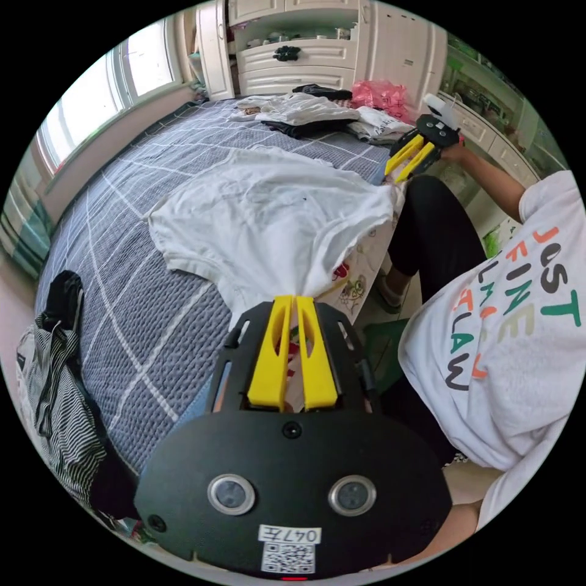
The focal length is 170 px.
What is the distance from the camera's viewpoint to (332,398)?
61mm

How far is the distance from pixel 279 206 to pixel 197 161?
387 mm

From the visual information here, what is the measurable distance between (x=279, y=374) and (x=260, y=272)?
0.163m

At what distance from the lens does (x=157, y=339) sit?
179 millimetres

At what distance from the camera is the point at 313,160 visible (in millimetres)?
336

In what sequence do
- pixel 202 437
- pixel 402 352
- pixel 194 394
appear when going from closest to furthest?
1. pixel 202 437
2. pixel 194 394
3. pixel 402 352

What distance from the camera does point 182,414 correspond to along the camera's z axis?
0.479ft

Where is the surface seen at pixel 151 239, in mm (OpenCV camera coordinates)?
(-283, -112, 252)

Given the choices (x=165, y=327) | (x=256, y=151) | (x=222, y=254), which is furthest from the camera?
(x=256, y=151)

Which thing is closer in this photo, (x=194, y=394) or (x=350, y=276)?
(x=194, y=394)

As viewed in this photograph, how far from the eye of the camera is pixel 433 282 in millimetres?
305

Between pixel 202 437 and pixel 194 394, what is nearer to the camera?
pixel 202 437

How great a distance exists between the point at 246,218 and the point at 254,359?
247 mm

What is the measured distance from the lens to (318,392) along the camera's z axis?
2.49 inches

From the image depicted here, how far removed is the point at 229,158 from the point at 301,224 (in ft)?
1.144

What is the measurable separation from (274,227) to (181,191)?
28.0 centimetres

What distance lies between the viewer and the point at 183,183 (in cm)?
31.8

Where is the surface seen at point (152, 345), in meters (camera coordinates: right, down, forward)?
(-0.191, 0.065, 0.176)

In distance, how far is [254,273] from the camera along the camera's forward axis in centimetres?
21.3

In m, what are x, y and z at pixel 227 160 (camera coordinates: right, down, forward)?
(-0.184, -0.365, 0.352)

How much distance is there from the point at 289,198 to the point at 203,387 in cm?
31.4

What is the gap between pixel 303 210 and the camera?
262 mm

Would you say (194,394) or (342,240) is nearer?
(194,394)
